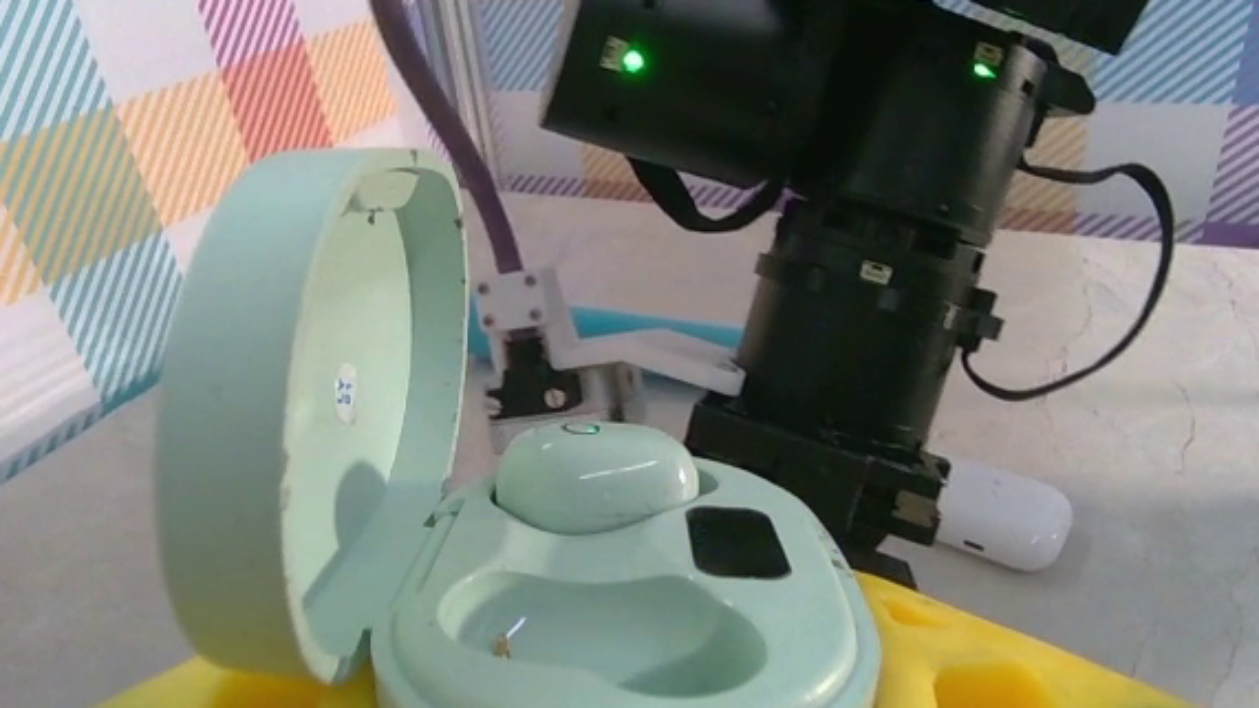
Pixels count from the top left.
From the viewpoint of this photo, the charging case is 2.4 in away.
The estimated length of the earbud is 0.8 in.
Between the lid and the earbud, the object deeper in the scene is the earbud.
